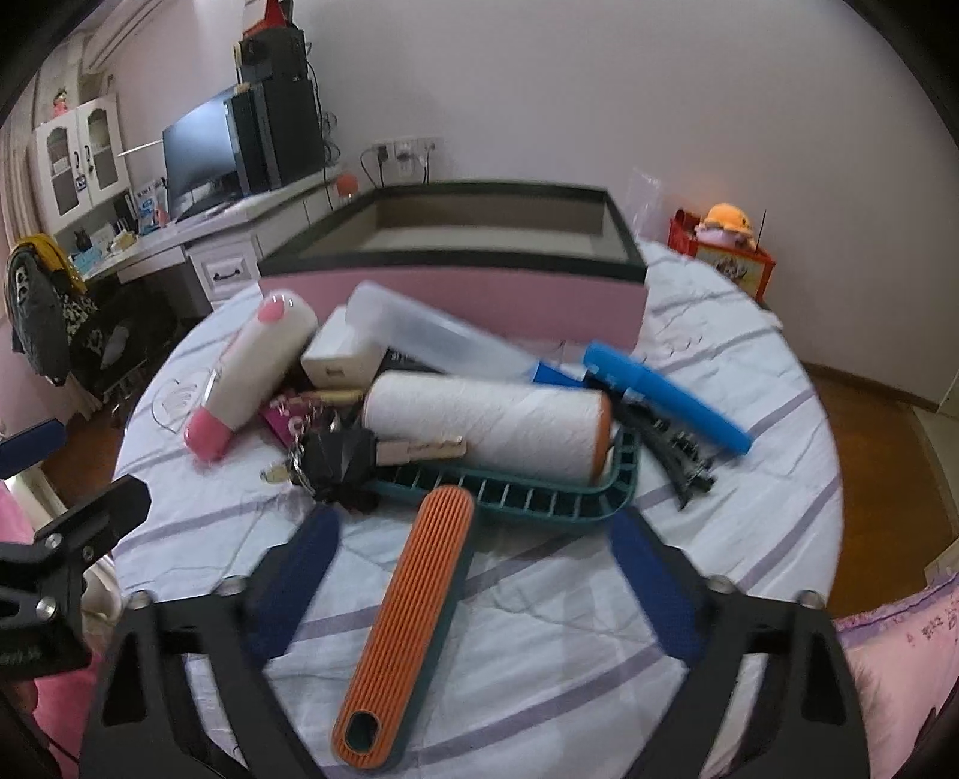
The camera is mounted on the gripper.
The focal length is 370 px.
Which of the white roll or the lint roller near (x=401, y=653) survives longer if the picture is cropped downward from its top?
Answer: The lint roller
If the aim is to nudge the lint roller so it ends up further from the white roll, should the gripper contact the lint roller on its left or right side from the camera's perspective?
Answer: Right
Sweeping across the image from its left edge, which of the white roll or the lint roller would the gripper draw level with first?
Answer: The lint roller
